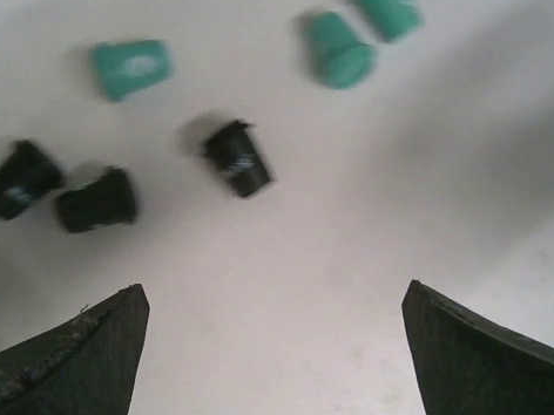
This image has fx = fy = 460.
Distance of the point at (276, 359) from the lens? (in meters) 0.284m
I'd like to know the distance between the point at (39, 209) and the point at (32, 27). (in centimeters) 12.0cm
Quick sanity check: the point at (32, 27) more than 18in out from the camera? Nope
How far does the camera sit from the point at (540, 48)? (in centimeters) 35.9cm
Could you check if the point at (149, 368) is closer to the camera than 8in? Nope
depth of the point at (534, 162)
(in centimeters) 34.2cm
